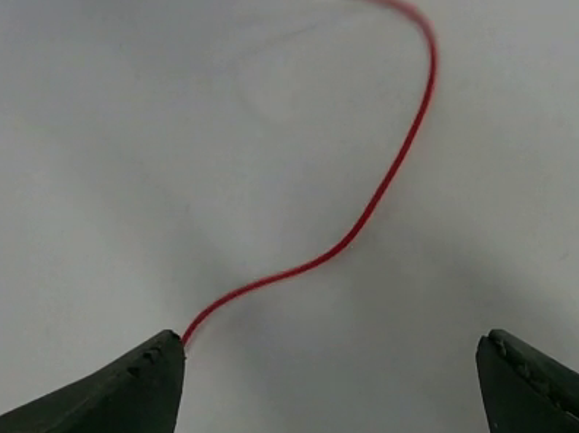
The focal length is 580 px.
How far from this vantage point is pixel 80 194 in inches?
12.40

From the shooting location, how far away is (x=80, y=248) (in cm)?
30.4

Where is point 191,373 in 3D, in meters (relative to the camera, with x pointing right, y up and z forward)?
(-0.043, -0.070, 0.255)

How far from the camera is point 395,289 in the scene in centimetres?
22.7

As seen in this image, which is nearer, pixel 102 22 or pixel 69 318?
pixel 69 318

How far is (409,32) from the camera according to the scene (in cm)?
25.9

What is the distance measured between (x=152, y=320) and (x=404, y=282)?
0.399 feet

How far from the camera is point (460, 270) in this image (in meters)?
0.218

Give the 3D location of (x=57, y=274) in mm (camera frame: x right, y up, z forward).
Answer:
(-120, -31, 306)

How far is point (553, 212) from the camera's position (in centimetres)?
21.0

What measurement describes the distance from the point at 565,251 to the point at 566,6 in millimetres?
104

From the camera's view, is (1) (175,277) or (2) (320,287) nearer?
(2) (320,287)

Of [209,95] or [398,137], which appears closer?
[398,137]

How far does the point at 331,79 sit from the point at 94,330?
0.546 ft

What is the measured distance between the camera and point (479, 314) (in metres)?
0.210

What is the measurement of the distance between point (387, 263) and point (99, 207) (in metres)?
0.159

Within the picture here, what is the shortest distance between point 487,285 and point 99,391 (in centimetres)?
15.4

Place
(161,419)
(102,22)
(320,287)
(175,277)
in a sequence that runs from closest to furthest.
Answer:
(161,419) → (320,287) → (175,277) → (102,22)

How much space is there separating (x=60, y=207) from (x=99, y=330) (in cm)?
7.6

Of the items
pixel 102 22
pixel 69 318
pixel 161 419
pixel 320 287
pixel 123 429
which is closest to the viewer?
pixel 123 429

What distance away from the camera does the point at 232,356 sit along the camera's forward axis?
9.80 inches

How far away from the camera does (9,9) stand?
1.274ft

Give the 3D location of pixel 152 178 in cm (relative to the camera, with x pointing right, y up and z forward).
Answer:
(-6.9, 1.9, 29.8)
